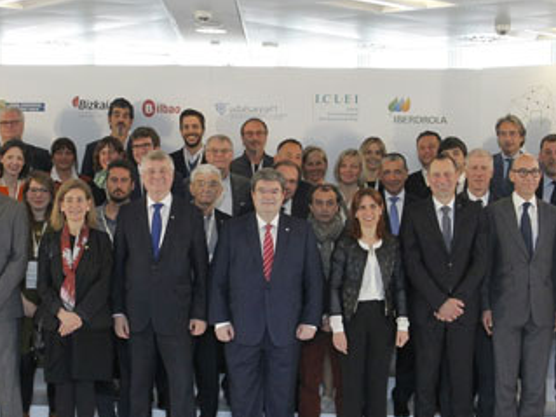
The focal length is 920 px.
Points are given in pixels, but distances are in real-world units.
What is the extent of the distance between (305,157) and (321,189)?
130 centimetres

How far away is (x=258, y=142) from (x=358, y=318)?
194 centimetres

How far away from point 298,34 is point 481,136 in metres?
2.22

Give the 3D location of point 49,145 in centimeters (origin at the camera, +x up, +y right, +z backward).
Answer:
(53, -193, -763)

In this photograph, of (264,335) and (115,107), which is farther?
(115,107)

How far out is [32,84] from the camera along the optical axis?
7.59 metres

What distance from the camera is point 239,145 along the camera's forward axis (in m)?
7.81

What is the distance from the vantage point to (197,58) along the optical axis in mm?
10920

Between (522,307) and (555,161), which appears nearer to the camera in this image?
(522,307)

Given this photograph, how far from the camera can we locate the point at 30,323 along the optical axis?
5427 millimetres

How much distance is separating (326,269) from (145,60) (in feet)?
22.8

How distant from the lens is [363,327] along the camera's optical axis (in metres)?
5.21

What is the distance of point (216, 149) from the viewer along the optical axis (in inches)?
238

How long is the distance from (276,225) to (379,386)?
1087mm

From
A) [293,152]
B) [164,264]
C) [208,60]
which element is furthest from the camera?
[208,60]

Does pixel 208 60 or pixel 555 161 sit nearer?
pixel 555 161

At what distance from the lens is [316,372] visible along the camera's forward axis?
554 centimetres

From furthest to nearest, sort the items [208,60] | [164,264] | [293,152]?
[208,60]
[293,152]
[164,264]

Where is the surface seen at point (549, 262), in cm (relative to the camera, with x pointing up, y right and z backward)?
(-31, 155, -541)

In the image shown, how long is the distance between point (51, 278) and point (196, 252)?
83cm

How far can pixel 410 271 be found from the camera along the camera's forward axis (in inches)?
207

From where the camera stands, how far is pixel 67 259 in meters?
5.06

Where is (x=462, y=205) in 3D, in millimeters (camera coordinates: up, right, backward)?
(19, 1057, -5393)
